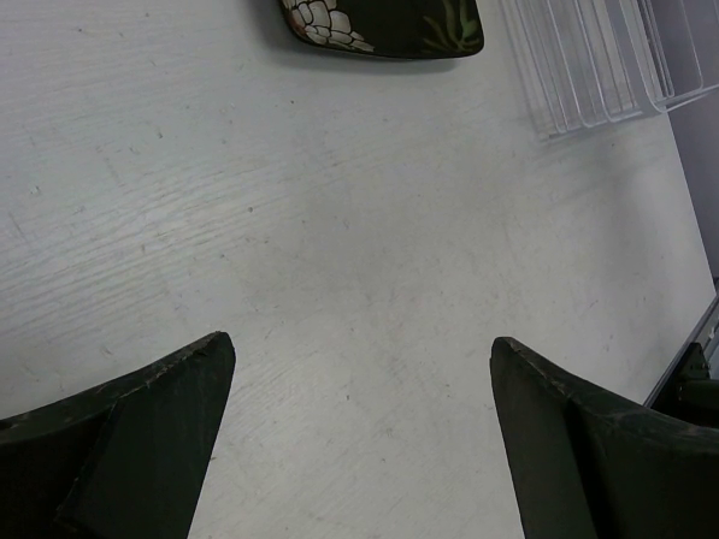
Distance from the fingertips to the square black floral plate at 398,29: 30.2 centimeters.
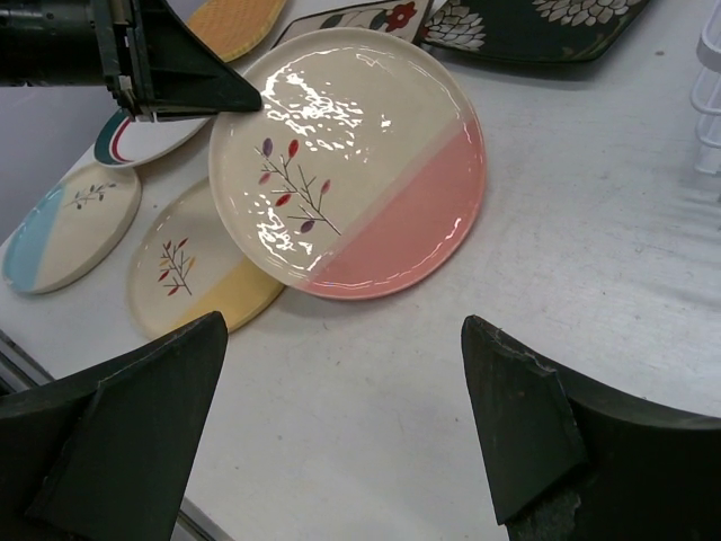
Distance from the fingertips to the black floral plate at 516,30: 41.7 centimeters.
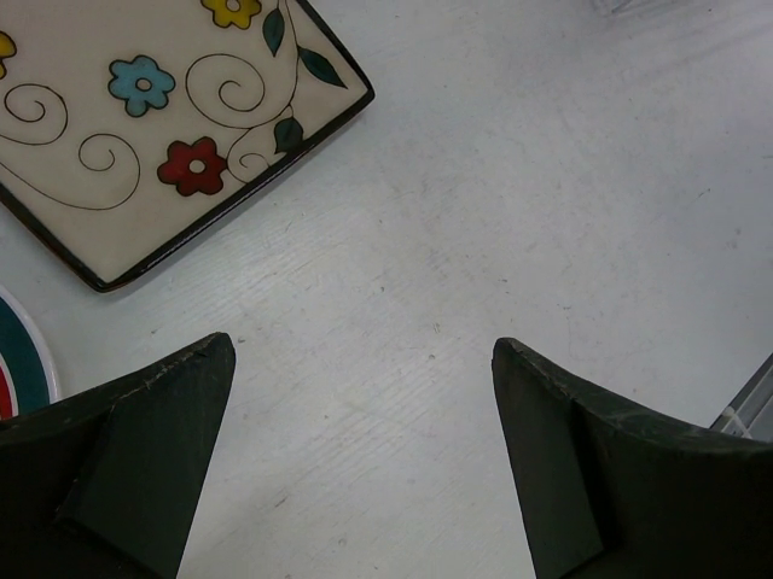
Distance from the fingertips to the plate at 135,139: 20.5 centimeters.
